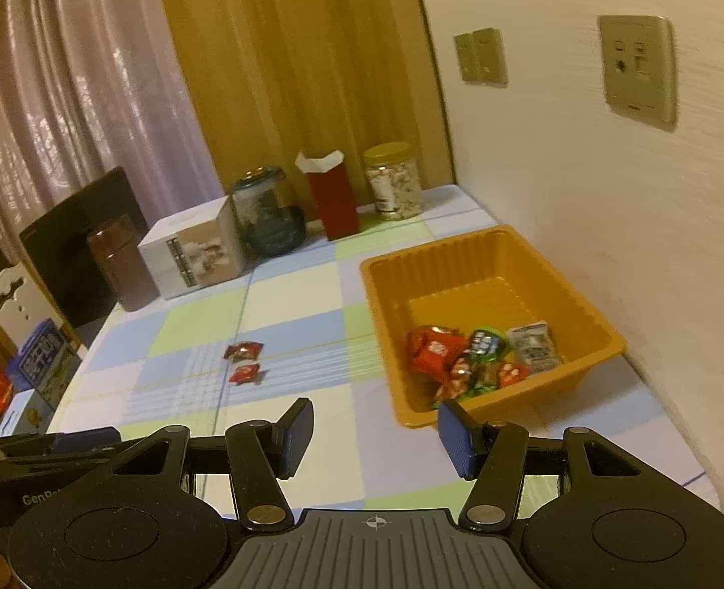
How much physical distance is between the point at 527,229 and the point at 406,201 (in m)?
0.255

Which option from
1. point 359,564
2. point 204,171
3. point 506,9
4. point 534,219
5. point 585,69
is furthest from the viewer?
point 204,171

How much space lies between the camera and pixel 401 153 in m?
0.661

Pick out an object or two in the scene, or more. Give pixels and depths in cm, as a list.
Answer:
- orange tray (477, 266): 49.3 cm

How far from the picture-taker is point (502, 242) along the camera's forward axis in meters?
0.478

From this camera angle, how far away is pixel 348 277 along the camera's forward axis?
1.961ft

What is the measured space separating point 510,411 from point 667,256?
0.201 metres

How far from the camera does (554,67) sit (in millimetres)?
312

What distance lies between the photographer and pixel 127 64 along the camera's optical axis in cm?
118.5

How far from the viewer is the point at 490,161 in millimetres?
593

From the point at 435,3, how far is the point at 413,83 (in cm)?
18.8

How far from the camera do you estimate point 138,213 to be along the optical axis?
1.053 meters

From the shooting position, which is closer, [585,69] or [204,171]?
[585,69]

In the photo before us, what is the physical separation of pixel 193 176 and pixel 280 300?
1.264 meters

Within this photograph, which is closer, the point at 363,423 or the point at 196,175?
the point at 363,423

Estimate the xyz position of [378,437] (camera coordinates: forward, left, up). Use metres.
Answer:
(0.343, -0.015, -0.137)

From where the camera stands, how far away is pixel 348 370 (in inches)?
16.91

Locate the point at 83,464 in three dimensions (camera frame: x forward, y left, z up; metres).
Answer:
(0.128, 0.133, -0.077)
